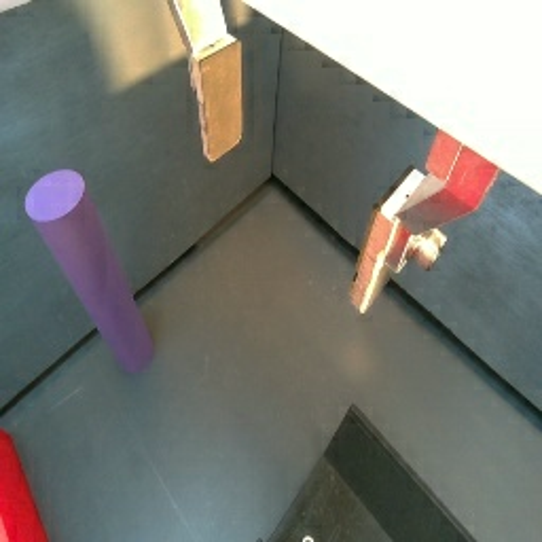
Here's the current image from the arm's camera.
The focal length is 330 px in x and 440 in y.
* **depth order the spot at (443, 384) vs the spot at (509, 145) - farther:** the spot at (443, 384)
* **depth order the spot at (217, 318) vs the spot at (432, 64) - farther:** the spot at (217, 318)
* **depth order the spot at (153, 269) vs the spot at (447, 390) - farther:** the spot at (153, 269)
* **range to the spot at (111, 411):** 0.284 m
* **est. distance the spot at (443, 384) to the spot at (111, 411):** 0.294 m
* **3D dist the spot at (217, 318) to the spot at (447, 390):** 0.217 m
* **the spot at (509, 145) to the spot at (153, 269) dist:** 0.318 m
